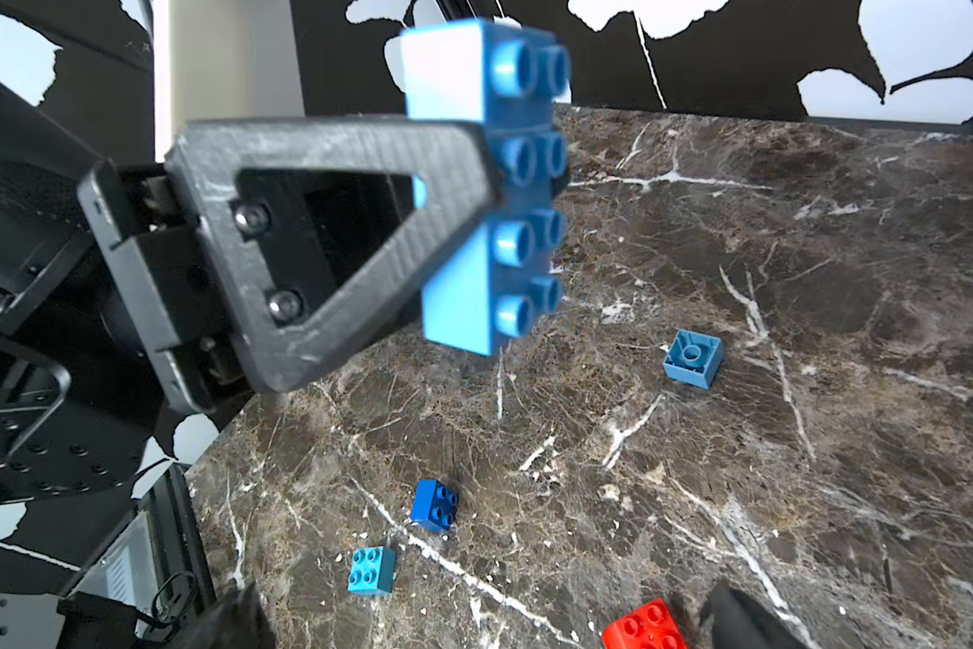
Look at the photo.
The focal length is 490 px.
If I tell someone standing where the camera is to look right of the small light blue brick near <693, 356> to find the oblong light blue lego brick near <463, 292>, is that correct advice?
No.
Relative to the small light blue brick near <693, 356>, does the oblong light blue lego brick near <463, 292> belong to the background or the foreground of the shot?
The foreground.
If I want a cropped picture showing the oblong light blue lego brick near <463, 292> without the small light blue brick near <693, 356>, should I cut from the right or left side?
Right.
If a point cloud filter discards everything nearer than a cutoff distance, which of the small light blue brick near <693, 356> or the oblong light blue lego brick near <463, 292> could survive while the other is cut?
The small light blue brick.
